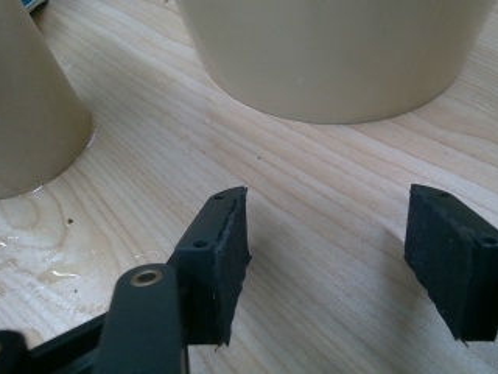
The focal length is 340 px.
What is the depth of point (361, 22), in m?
0.099
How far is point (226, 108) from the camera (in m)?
0.144
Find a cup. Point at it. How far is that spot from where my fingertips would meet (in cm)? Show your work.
Where the fingertips would meet: at (325, 206), depth ≈ 11.2 cm
Cup: at (324, 61), depth ≈ 11.2 cm
Forward = object depth − fingertip depth = 11.2 − 11.2 = 0.0 cm
Right of the fingertips ≈ 0.0 cm
Down from the fingertips ≈ -4.8 cm
Total distance = √(forward² + right² + down²) = √(0.0² + 0.0² + (-4.8)²) = 4.8 cm
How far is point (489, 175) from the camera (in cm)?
12.5
